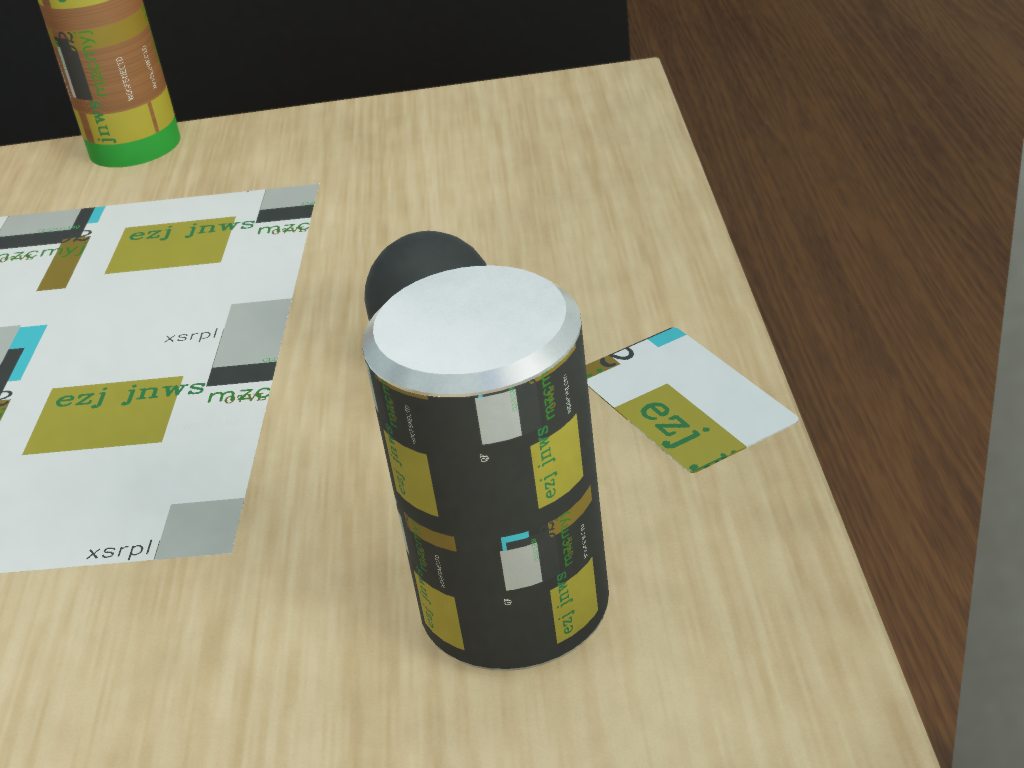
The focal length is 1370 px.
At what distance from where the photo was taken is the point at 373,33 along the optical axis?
1085mm

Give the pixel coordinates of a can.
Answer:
(492, 462)

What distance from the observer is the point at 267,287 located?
67.6 cm

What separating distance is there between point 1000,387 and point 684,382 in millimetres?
533

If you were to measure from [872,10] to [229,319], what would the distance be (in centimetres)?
237.5

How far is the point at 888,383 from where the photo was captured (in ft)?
5.81

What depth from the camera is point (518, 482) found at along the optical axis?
1.332 feet

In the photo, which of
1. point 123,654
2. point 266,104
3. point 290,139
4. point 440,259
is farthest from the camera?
point 266,104

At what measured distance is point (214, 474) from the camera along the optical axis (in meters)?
0.56

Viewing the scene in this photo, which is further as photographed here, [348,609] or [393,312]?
[348,609]

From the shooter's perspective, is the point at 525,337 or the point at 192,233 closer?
the point at 525,337

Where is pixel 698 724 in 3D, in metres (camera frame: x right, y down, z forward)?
(0.058, 0.107, 0.430)

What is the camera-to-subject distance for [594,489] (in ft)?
1.44

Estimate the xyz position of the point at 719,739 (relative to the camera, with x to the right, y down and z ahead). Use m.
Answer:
(0.064, 0.110, 0.425)

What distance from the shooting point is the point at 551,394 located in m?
0.40

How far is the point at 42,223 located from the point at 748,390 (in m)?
0.42

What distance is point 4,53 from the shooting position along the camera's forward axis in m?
1.07

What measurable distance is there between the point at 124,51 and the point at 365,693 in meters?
0.46
